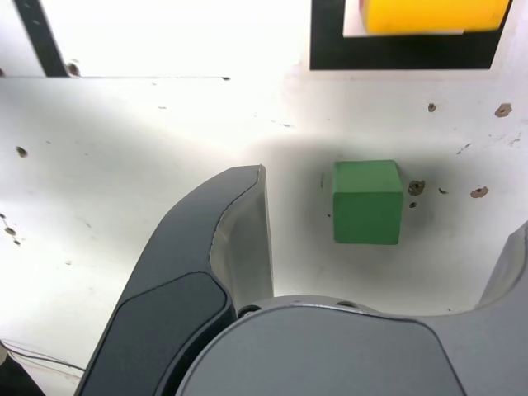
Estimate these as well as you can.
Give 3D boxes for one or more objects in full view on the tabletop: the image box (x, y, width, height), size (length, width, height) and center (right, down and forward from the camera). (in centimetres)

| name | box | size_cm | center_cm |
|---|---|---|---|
| green cube | [333, 160, 70, 84] | [3.9, 3.8, 4.0] | [6.6, 0.0, 21.0] |

